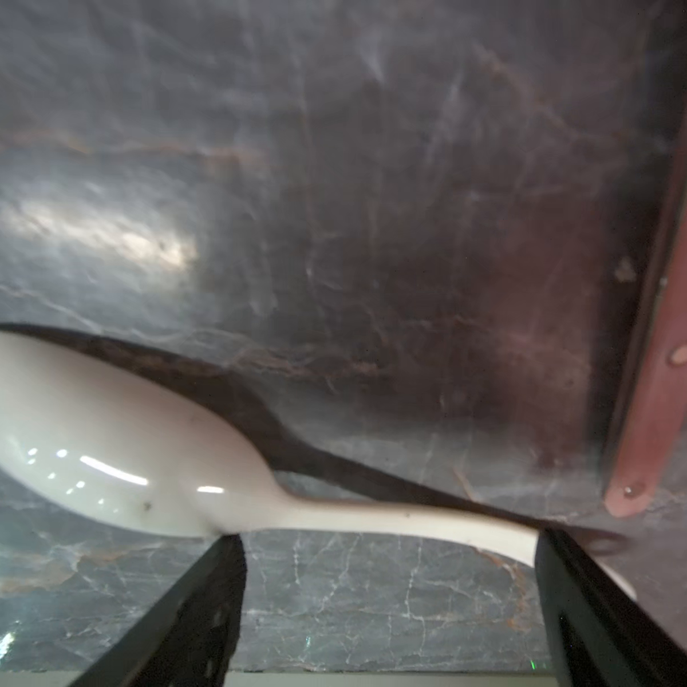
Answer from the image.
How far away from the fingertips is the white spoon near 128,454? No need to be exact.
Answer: 6 cm
